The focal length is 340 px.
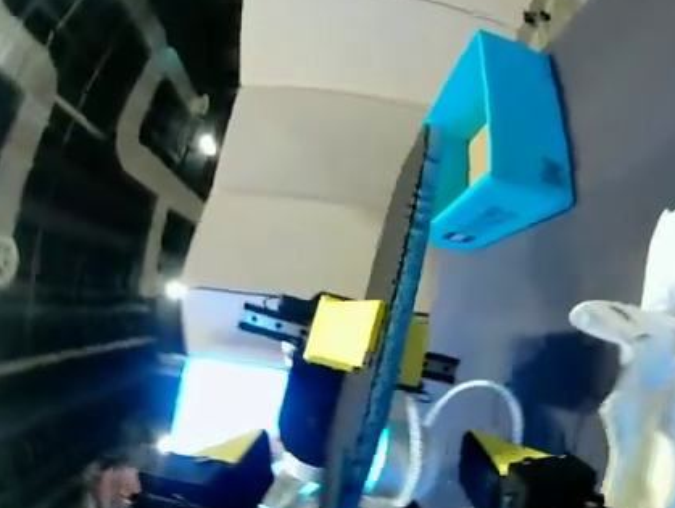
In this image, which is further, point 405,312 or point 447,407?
point 447,407

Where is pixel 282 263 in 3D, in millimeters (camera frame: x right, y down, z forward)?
(-308, 50, 1897)

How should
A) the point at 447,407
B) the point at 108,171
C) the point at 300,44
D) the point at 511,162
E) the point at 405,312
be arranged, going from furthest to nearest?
1. the point at 108,171
2. the point at 300,44
3. the point at 447,407
4. the point at 511,162
5. the point at 405,312

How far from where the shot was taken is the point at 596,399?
10.81 inches

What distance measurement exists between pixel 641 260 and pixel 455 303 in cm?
53.1

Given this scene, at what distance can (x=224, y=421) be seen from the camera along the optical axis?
1.632m

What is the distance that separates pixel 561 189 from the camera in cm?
38.4

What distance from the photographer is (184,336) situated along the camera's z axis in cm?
192.3

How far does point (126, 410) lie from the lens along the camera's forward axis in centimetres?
405.1

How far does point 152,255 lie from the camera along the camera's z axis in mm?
4603

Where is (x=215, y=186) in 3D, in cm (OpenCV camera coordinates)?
(-79.9, -46.1, 210.0)

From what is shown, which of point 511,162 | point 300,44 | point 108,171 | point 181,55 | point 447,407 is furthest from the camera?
point 181,55

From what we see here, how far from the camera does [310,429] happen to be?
0.192m

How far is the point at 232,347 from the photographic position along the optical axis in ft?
6.344

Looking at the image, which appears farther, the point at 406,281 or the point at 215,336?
the point at 215,336

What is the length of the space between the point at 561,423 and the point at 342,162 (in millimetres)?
1987

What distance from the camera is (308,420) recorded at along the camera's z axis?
0.194 metres

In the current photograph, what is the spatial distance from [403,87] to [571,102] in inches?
76.91

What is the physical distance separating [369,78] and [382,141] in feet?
1.539

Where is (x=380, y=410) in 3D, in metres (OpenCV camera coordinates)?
(0.010, 0.035, 0.070)

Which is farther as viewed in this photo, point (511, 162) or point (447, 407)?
point (447, 407)

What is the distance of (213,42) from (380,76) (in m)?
3.656

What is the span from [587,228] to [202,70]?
5.663m
